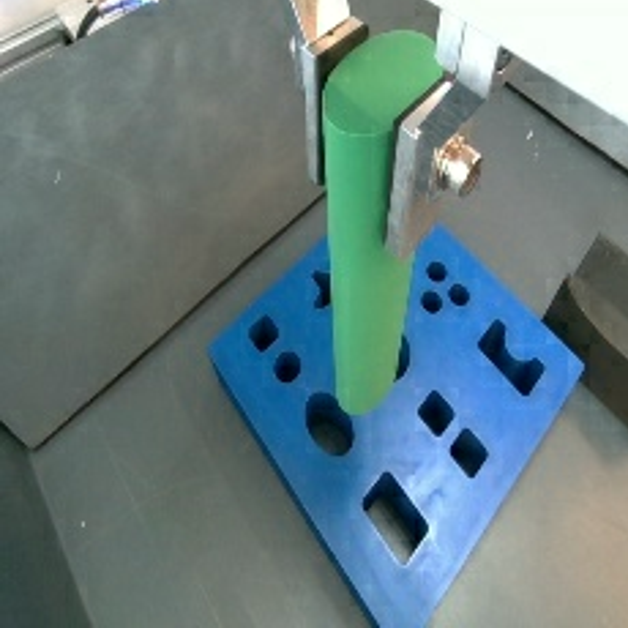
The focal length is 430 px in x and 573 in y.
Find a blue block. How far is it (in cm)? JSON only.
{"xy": [413, 394], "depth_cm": 34.9}
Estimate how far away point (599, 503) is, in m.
0.36
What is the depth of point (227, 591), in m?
0.33
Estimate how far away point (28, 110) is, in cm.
34.7
